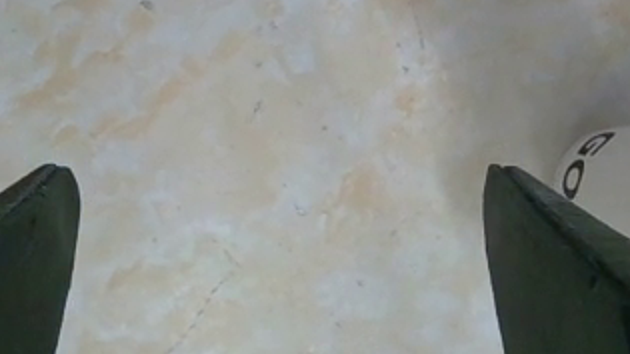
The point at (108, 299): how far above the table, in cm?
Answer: 0.0 centimeters
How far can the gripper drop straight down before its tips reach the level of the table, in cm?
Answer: 25.0 centimeters
